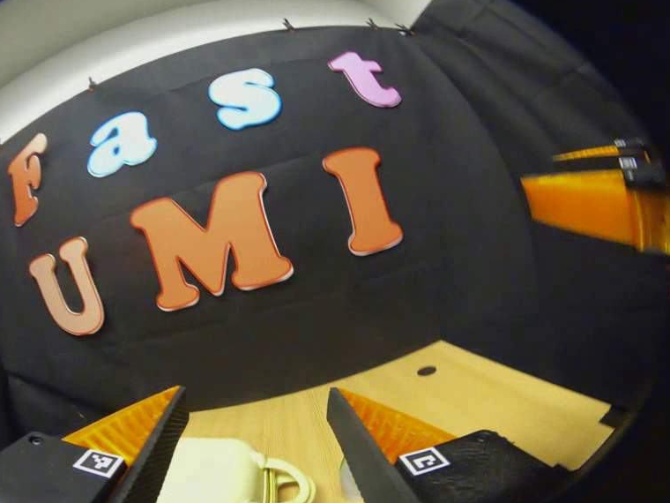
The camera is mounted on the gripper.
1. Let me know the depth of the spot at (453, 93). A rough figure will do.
0.80m
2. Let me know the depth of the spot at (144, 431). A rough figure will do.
0.07m
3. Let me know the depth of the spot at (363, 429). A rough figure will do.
0.09m
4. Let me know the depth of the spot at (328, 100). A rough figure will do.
0.79m
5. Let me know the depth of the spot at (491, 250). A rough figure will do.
0.86m
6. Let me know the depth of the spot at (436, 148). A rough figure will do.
0.85m
